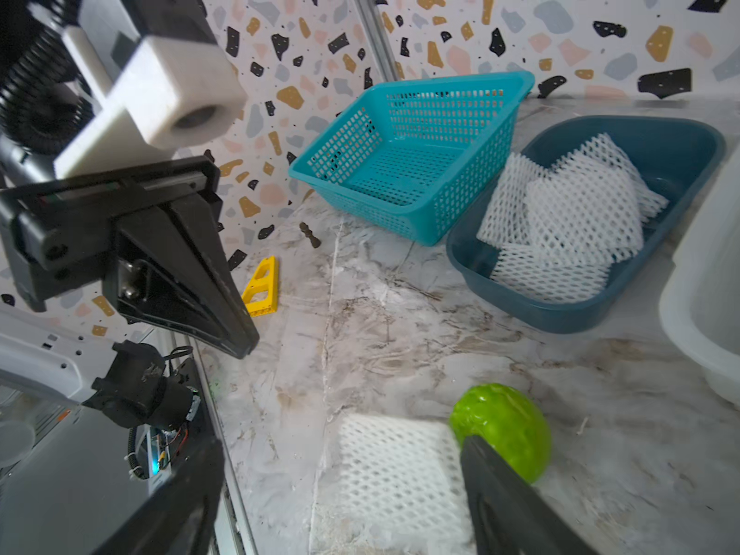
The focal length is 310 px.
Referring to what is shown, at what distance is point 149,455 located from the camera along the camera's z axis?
451 mm

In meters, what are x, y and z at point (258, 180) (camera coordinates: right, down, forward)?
(-0.265, -0.214, 0.710)

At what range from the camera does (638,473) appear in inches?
9.84

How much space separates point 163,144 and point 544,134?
1.403ft

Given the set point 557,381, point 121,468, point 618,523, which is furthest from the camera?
point 121,468

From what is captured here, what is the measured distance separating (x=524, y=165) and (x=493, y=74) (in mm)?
175

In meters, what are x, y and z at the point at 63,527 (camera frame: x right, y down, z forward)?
(-0.481, 0.364, 0.446)

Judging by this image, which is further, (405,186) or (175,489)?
(405,186)

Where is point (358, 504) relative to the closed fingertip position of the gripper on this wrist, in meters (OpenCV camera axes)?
(-0.005, 0.159, 0.213)

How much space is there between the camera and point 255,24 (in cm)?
59.7

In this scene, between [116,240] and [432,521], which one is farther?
[432,521]

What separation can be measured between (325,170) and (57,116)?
0.517 meters

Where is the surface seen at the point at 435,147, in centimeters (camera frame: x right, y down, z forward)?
(12.0, -23.0, 60.2)

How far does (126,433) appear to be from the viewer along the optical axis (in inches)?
19.96

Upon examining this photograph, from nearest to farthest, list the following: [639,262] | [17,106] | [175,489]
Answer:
1. [175,489]
2. [17,106]
3. [639,262]

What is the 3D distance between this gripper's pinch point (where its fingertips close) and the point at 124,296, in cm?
13.8

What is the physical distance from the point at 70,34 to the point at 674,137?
18.74 inches

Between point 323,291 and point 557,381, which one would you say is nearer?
point 557,381

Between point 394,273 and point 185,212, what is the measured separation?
1.133 ft

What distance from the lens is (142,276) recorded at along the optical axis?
0.481 ft

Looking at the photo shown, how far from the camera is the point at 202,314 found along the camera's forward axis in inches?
6.19

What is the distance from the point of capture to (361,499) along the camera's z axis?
1.018 ft

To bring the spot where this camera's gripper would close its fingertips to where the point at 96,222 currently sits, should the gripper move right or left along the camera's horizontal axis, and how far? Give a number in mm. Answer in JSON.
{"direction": "left", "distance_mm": 103}

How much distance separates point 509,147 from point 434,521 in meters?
0.444

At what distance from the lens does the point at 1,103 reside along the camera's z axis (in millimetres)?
115

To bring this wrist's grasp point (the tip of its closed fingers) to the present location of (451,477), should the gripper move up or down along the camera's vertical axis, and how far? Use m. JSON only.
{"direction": "down", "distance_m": 0.120}

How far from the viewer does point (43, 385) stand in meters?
0.328
